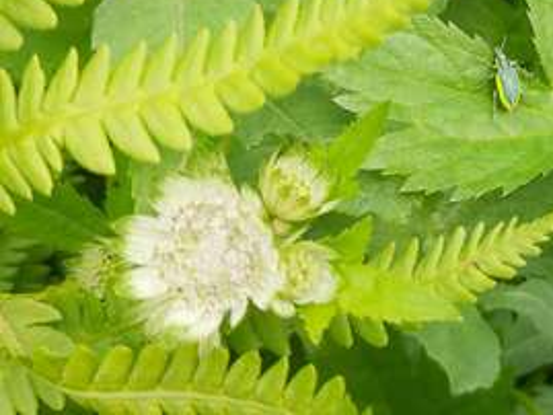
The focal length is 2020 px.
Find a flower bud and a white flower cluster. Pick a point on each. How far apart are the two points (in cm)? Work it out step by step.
Flower bud: at (295, 187), depth ≈ 33.1 cm
White flower cluster: at (214, 261), depth ≈ 32.2 cm
Difference across the image ≈ 1.6 cm
Depth difference = 33.1 − 32.2 = 0.9 cm
Total distance = √(difference across the image² + depth difference²) = √(1.6² + 0.9²) = 1.8 cm
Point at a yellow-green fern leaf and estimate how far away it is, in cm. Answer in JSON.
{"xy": [430, 276], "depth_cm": 33.2}
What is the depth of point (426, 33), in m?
0.40
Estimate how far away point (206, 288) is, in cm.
32.2
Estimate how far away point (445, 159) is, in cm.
38.9
